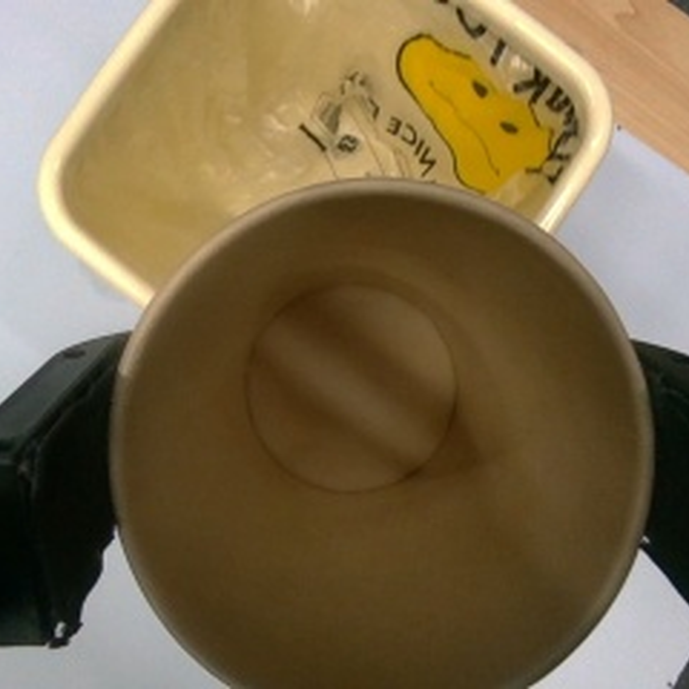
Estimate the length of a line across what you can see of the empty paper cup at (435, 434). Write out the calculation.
True size ≈ 6.8 cm
Edge pixels: (113, 434), (650, 434)
Size in the image = 650 - 113 = 537 px
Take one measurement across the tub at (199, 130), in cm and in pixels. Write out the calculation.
True size ≈ 18.9 cm
Edge pixels: (40, 171), (591, 70)
Size in the image = √((591 - 40)² + (171 - 70)²) = 560 px
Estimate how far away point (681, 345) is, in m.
0.36
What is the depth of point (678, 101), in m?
0.39
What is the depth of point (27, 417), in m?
0.07
